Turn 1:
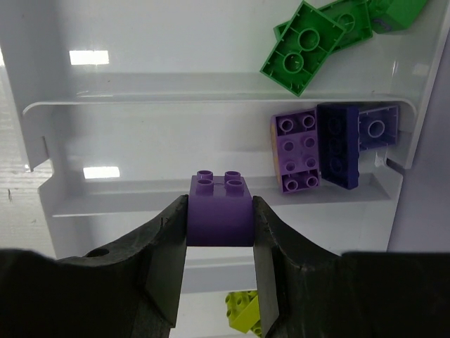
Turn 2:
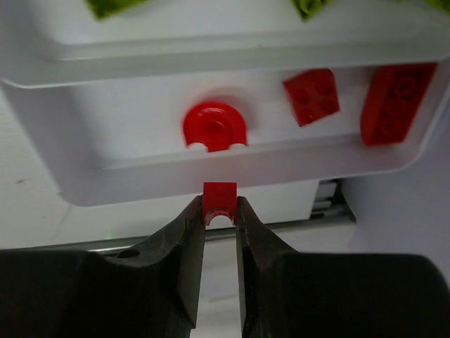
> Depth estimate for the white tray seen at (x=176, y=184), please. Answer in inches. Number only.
8
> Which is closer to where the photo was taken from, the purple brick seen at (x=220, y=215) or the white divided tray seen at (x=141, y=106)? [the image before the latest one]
purple brick
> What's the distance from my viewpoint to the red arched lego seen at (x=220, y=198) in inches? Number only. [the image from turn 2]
5
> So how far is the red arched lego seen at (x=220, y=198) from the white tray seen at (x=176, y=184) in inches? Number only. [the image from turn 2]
4
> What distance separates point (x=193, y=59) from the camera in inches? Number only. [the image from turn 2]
7
